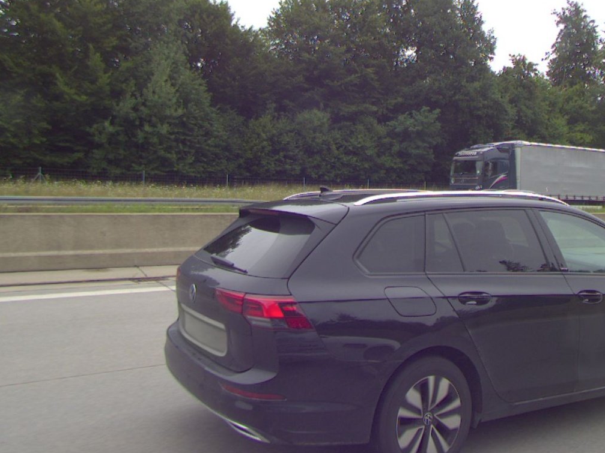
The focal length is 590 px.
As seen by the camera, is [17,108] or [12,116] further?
[17,108]

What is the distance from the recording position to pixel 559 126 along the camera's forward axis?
224ft

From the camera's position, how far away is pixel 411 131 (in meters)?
54.1

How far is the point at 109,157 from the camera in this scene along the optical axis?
45.2 metres

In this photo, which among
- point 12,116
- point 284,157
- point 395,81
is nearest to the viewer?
point 12,116

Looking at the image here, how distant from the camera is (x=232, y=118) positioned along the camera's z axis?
163 ft

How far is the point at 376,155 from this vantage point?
54.9 metres

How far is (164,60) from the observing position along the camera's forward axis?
4420 cm

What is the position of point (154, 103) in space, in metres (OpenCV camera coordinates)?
(-10.73, -8.63, 43.22)

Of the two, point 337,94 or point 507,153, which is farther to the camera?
point 337,94

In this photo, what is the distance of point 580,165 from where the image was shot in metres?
33.1

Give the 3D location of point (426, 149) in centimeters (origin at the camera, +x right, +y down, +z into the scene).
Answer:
(1202, -718, 5606)

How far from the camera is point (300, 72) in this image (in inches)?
2259

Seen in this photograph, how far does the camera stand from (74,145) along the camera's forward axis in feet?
148

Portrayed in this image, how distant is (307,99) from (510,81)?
27.0 meters

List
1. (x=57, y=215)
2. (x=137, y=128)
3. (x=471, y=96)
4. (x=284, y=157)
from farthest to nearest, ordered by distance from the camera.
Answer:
(x=471, y=96) → (x=284, y=157) → (x=137, y=128) → (x=57, y=215)

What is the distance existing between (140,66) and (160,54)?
1719mm

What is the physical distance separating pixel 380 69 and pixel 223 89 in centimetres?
1738

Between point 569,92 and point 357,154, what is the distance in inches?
1533

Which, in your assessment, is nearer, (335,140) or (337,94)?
(335,140)

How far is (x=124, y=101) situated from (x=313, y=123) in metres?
17.4

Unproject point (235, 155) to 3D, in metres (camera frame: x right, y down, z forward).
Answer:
(-5.63, -5.77, 49.97)

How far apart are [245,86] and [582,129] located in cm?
4702
